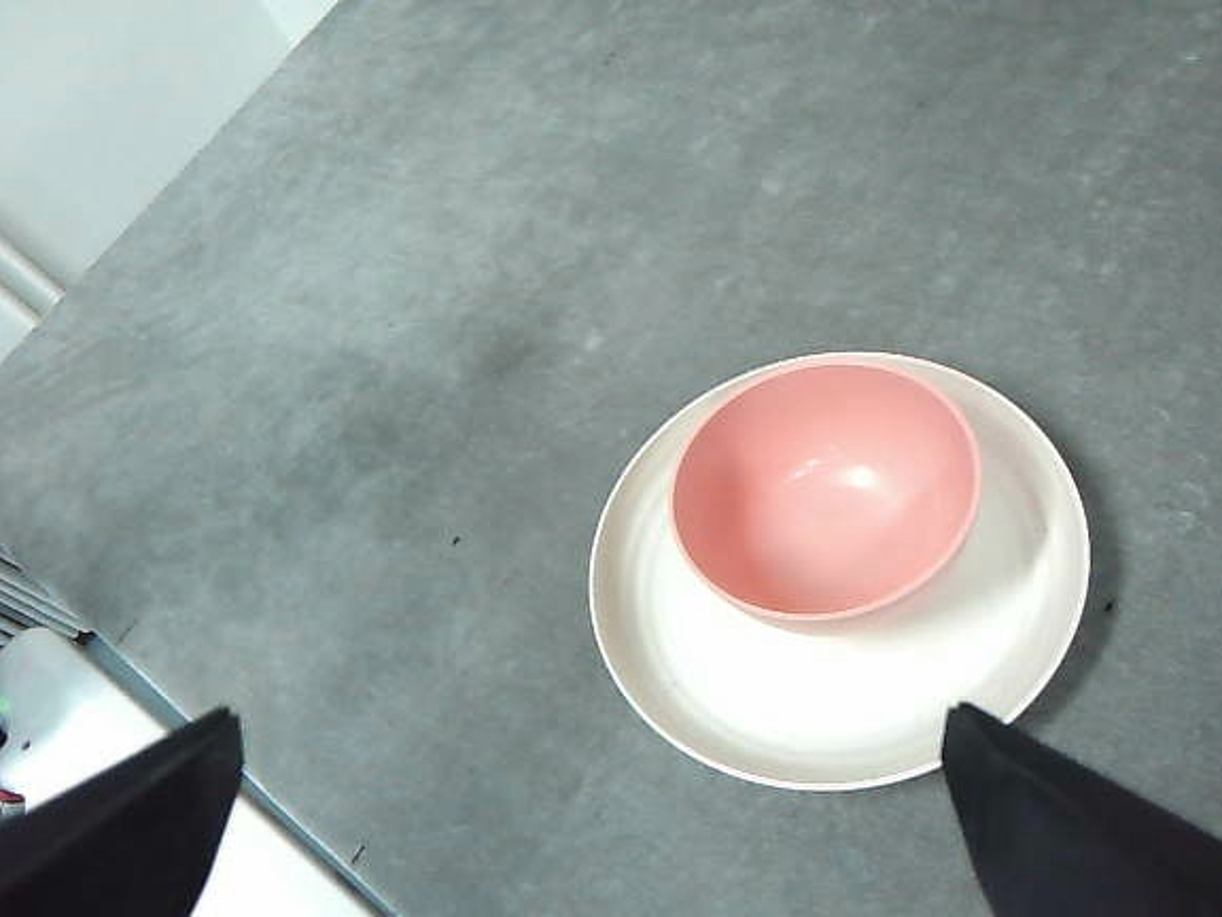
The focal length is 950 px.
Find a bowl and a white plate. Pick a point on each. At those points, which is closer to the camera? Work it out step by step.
Bowl: at (826, 489), depth ~ 43.1 cm
White plate: at (832, 705), depth ~ 38.4 cm
Compare the depths: 38.4 < 43.1
Closer to the camera: white plate
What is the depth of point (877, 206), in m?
0.510
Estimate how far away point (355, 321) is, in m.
0.627
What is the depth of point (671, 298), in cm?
53.2
